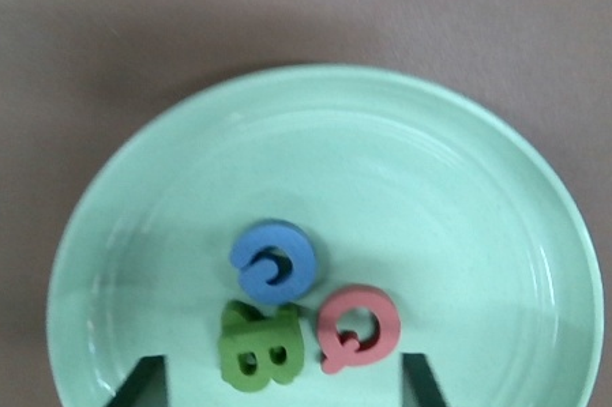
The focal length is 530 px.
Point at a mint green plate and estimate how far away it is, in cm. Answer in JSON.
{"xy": [425, 200], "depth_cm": 19.3}
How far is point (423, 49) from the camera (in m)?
0.191
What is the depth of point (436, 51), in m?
0.191
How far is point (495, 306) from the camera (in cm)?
20.2
